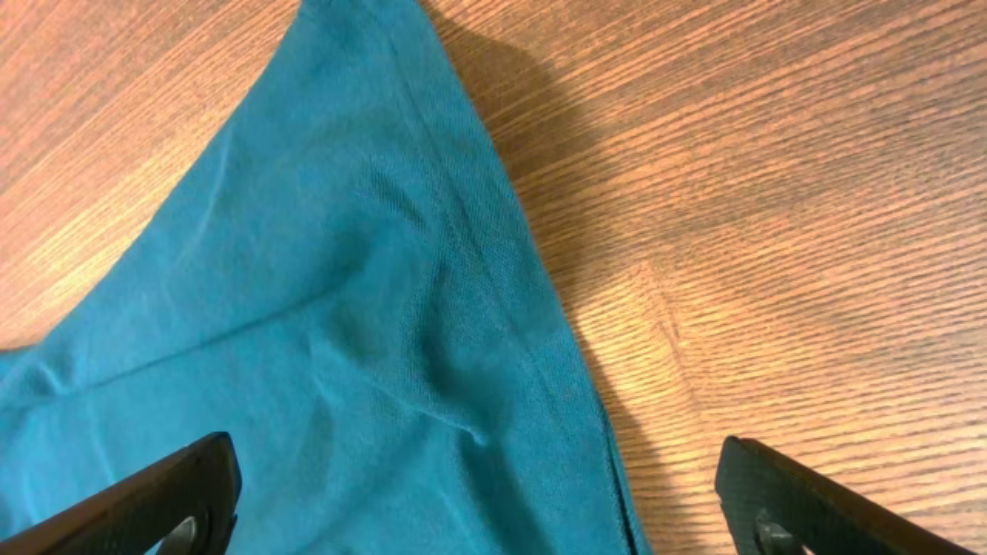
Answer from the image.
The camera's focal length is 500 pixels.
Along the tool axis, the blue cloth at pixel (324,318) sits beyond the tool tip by 5.0 in.
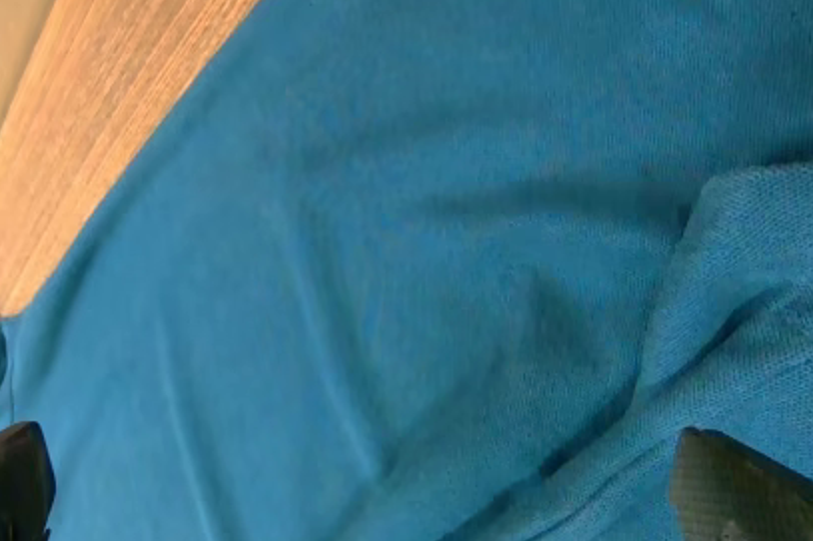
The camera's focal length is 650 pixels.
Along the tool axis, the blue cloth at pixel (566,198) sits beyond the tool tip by 4.4 in.
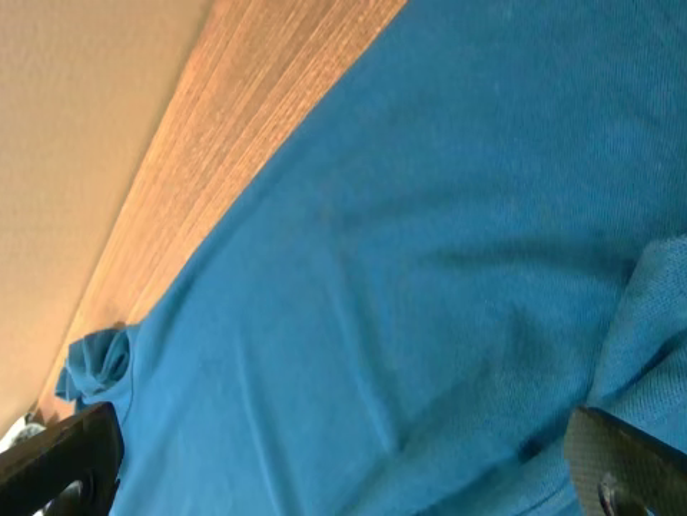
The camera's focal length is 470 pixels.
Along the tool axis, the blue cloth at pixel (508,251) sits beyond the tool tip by 4.6 in.
